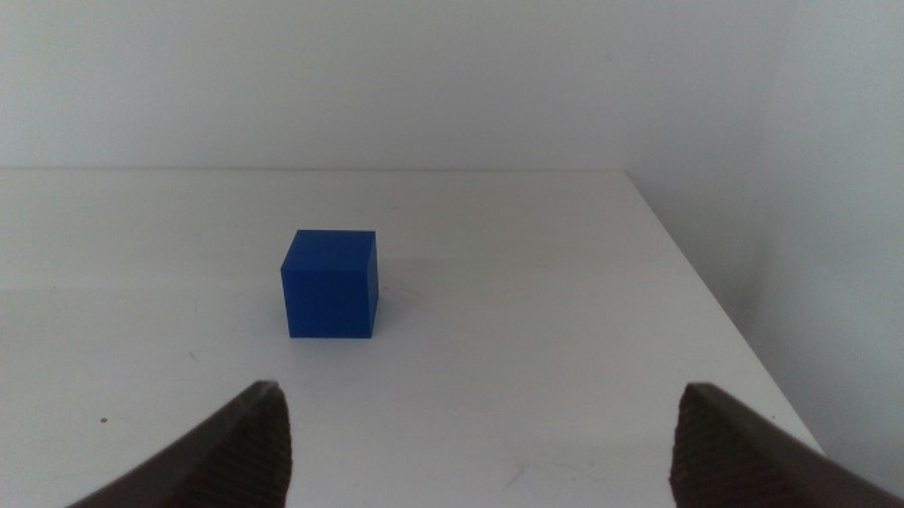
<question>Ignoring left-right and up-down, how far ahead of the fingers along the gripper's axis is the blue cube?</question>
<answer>roughly 0.254m</answer>
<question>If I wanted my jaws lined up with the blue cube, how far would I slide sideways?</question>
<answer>left: 0.082m</answer>
